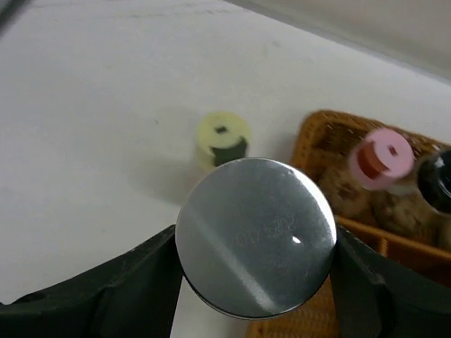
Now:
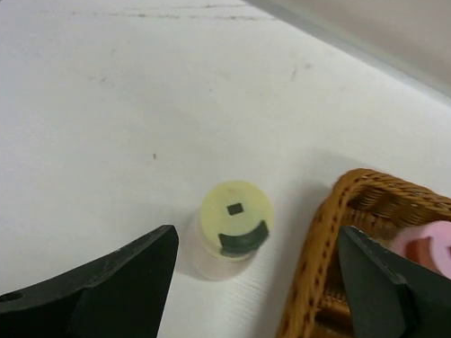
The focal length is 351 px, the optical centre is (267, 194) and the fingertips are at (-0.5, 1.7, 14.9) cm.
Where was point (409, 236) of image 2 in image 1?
[359, 147]
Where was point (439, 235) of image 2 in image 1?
[380, 138]
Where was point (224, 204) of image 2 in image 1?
[211, 126]
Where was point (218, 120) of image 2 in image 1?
[205, 90]
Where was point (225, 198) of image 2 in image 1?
[212, 122]
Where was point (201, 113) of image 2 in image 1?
[190, 86]
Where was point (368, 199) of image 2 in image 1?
[332, 136]
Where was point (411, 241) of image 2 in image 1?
[360, 149]
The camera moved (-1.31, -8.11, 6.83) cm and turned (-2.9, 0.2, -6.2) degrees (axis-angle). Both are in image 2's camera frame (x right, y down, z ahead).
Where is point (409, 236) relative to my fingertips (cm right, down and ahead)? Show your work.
In image 1: (359, 147)
Lens distortion: small
With the camera's turn undone = (359, 147) rotated by (2.9, -0.2, 6.2) degrees = (364, 139)
Disparity in y = 139 - 236 = -97 px
Pixels from centre = 139 - 194 = -55 px
Depth = (focal length * move down - pixels from centre * move ahead) / disparity = (351 * (-8.11) - (-55) * 6.83) / (-97) = (-2846.61 - (-375.65)) / (-97) = -2470.96 / (-97) = 25.5 cm
Right of the camera = (x - centre x) * depth / focal length = (409 - 267) * 25.5 / 351 = 10.3 cm
Down from the camera = (y - centre y) * depth / focal length = (236 - 194) * 25.5 / 351 = 3.1 cm
Offset = (right, down, depth) - fingertips = (10.3, 3.1, 25.5) - (-0.5, 1.7, 14.9) = (10.8, 1.4, 10.6) cm
Between the fingers? no
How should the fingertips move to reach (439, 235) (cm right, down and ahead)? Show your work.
In image 1: (380, 138)
Lens distortion: small
With the camera's turn undone = (380, 138) rotated by (2.9, -0.2, 6.2) degrees = (386, 132)
Disparity in y = 132 - 235 = -103 px
Pixels from centre = 132 - 194 = -62 px
Depth = (focal length * move down - pixels from centre * move ahead) / disparity = (351 * (-8.11) - (-62) * 6.83) / (-103) = (-2846.61 - (-423.46)) / (-103) = -2423.15 / (-103) = 23.5 cm
Right of the camera = (x - centre x) * depth / focal length = (439 - 267) * 23.5 / 351 = 11.5 cm
Down from the camera = (y - centre y) * depth / focal length = (235 - 194) * 23.5 / 351 = 2.7 cm
Offset = (right, down, depth) - fingertips = (11.5, 2.7, 23.5) - (-0.5, 1.7, 14.9) = (12.0, 1.0, 8.6) cm
Between the fingers? no
